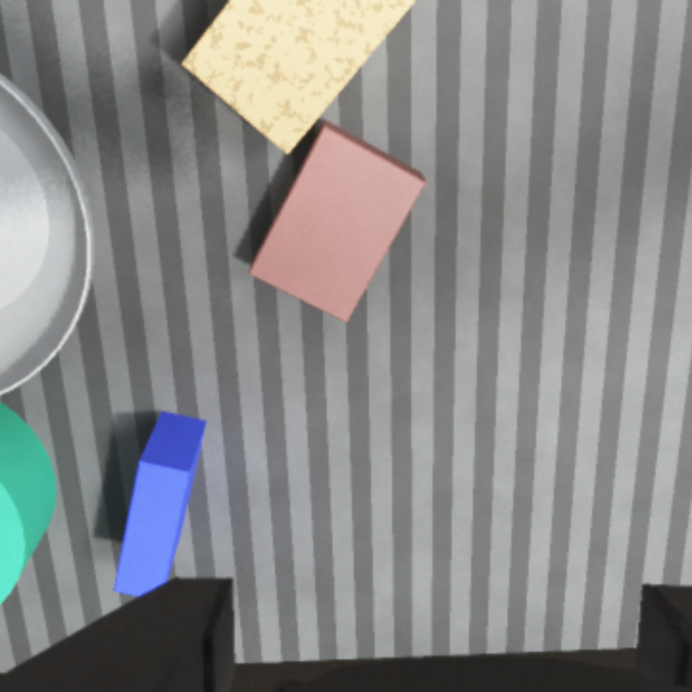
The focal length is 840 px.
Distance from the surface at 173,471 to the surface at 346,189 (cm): 14.8 centimetres
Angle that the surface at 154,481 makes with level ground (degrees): 0°
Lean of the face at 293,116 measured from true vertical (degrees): 90°
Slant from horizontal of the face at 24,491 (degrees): 90°
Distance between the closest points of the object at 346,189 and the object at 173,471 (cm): 8.8 centimetres
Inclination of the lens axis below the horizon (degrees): 69°
